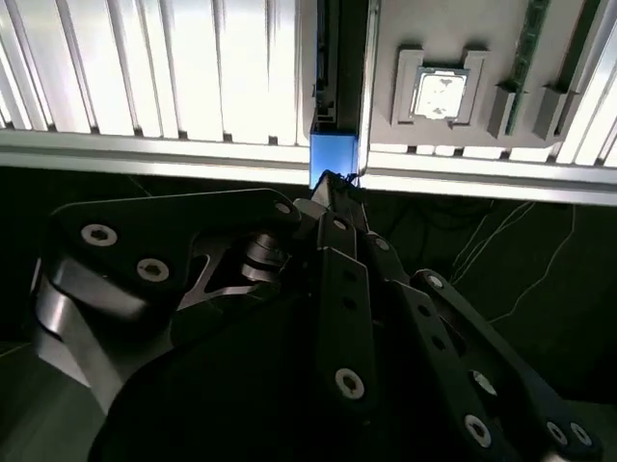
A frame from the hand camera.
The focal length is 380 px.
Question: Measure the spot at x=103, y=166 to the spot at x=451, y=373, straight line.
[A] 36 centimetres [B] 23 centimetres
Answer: A

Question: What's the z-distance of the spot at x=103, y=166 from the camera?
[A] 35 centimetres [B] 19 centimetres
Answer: A

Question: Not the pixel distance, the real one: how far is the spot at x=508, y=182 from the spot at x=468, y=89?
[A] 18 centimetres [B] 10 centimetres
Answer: B

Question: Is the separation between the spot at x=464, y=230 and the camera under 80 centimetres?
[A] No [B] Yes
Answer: A

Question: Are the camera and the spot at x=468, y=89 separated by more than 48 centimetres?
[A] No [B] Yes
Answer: A

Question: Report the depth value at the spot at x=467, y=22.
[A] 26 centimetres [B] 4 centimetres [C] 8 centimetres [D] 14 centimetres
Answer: A

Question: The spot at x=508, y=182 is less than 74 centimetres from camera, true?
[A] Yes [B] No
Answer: A

